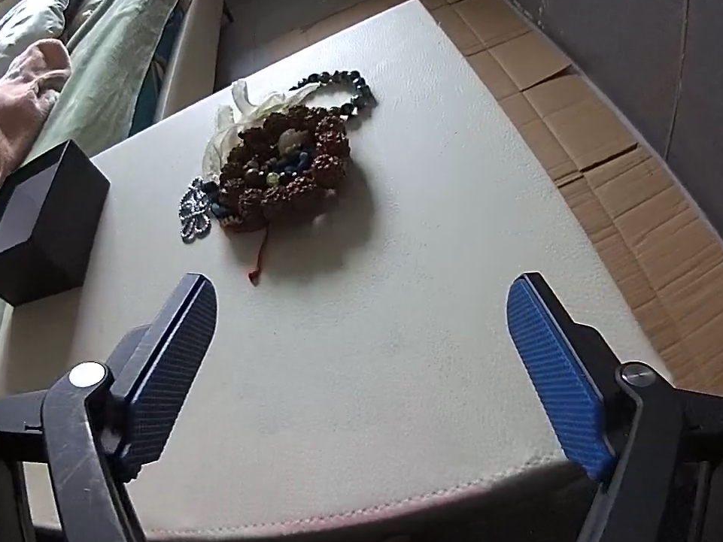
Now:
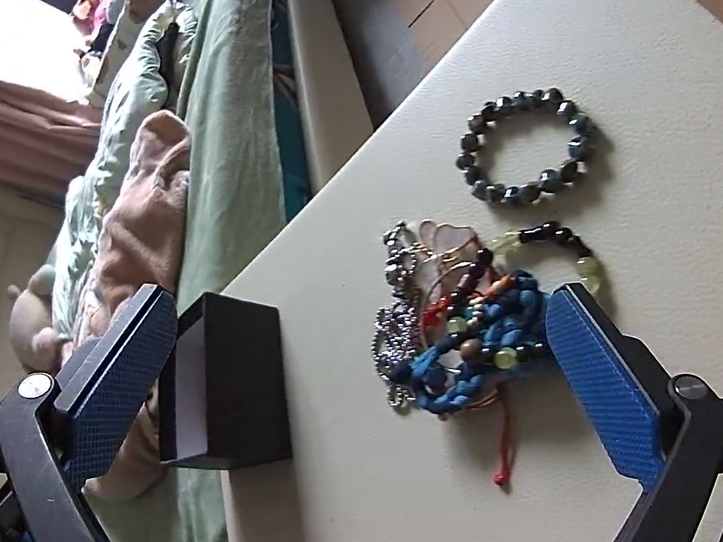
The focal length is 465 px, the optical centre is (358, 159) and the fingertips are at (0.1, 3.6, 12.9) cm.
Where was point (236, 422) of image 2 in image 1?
[55, 233]
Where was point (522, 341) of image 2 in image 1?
[286, 175]
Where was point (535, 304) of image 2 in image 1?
[307, 158]
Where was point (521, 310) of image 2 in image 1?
[298, 161]
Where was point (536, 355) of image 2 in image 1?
[295, 183]
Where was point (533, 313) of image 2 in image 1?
[298, 164]
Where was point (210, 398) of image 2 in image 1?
[42, 210]
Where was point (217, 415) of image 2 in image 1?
[46, 221]
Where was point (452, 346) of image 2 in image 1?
[239, 176]
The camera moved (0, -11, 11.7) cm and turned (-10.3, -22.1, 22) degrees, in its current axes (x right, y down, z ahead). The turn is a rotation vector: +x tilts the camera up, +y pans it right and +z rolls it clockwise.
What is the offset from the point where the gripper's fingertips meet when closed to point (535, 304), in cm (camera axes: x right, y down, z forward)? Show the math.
Same point in image 1: (307, 158)
Lens distortion: large, but it mostly cancels out here
Corrected for the turn = (307, 158) rotated by (10.3, 22.1, -22) degrees = (473, 58)
Shift in y = 58 - 304 = -246 px
Pixels from centre = 58 - 159 = -101 px
Depth = (focal length * move down - pixels from centre * move ahead) / shift = (465 * (-11) - (-101) * 11.7) / (-246) = (-5115 - (-1181.7)) / (-246) = -3933.3 / (-246) = 16.0 cm
Right of the camera: about 6.6 cm
Down from the camera: about 5.4 cm
From the fingertips = (right, down, depth) - fingertips = (6.6, 5.4, 16.0) - (0.1, 3.6, 12.9) = (6.5, 1.8, 3.1) cm
Between the fingers? no
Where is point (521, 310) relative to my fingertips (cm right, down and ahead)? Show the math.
Same point in image 1: (298, 161)
Lens distortion: large, but it mostly cancels out here
Corrected for the turn = (298, 161) rotated by (10.3, 22.1, -22) degrees = (465, 65)
Shift in y = 65 - 310 = -245 px
Pixels from centre = 65 - 159 = -94 px
Depth = (focal length * move down - pixels from centre * move ahead) / shift = (465 * (-11) - (-94) * 11.7) / (-245) = (-5115 - (-1099.8)) / (-245) = -4015.2 / (-245) = 16.4 cm
Right of the camera: about 6.3 cm
Down from the camera: about 5.8 cm
From the fingertips = (right, down, depth) - fingertips = (6.3, 5.8, 16.4) - (0.1, 3.6, 12.9) = (6.2, 2.2, 3.5) cm
Between the fingers? no
